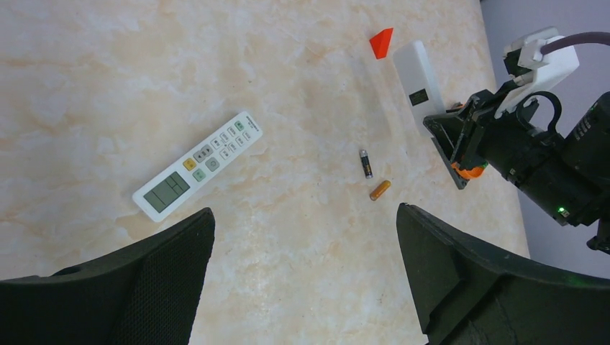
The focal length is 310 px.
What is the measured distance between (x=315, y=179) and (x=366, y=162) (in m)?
0.092

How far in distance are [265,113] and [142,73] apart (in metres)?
0.139

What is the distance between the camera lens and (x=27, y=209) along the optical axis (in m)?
0.250

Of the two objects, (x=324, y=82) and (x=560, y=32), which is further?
(x=560, y=32)

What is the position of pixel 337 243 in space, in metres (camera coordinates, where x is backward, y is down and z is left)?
(-0.416, 0.095, -0.036)

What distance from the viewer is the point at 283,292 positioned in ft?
1.190

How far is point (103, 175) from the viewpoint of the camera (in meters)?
0.282

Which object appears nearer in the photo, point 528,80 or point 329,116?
point 528,80

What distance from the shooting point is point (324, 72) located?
1.471ft

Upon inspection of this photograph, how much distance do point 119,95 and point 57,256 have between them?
0.153 metres

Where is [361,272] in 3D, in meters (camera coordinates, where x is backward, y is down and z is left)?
(-0.430, 0.139, -0.071)

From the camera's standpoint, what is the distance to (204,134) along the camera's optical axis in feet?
1.114

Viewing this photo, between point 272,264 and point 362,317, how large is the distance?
0.158m

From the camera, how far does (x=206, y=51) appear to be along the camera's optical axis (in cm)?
35.6

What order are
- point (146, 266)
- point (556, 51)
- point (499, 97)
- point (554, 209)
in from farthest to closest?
point (499, 97) → point (554, 209) → point (556, 51) → point (146, 266)

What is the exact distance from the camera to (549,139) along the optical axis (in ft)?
0.979

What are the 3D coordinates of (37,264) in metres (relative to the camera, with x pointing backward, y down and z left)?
(-0.249, 0.074, 0.220)

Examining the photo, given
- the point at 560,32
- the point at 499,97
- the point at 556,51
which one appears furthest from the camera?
the point at 560,32

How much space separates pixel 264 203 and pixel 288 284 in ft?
0.329

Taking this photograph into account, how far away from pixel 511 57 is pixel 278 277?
12.83 inches

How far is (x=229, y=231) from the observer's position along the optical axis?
338mm

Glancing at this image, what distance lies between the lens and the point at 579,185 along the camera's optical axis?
0.895 ft

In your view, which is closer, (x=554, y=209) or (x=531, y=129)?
(x=554, y=209)
